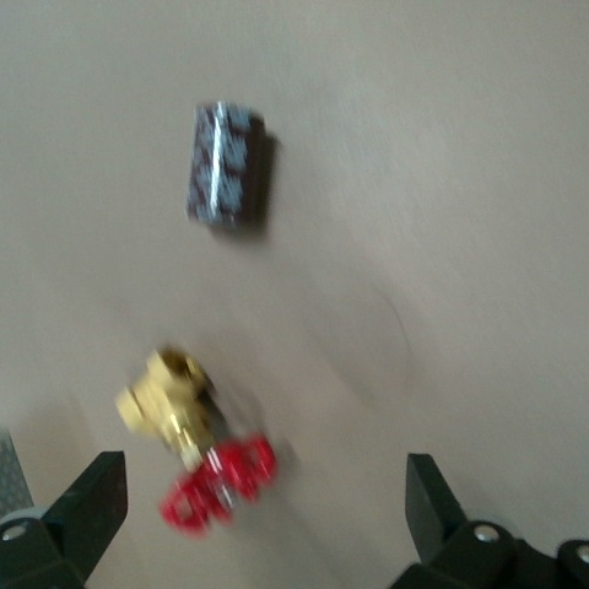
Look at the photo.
The actual length of the dark electrolytic capacitor is close to 50 mm.
To grasp the dark electrolytic capacitor, the gripper must open about 28 mm.
As the crow flies, the red valve located at (241, 466) to the dark electrolytic capacitor located at (231, 131) is 132 mm.
